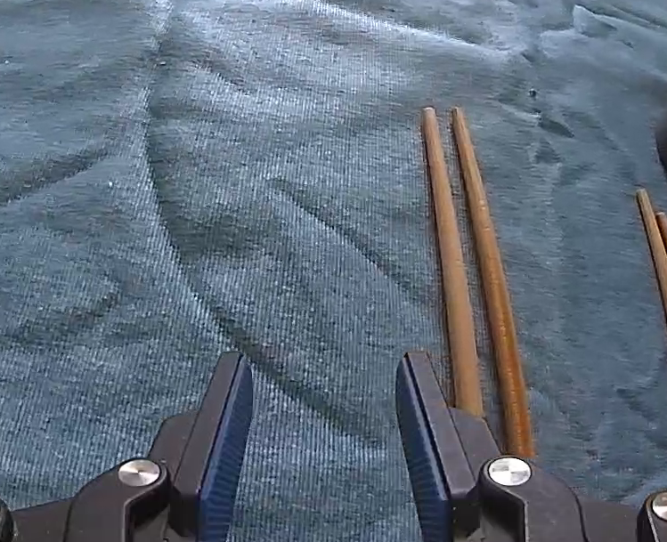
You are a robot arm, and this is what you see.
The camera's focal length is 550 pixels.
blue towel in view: YES.
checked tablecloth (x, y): Can't see any checked tablecloth.
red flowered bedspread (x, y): Not in the image.
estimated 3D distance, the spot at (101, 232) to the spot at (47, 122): 2 inches.
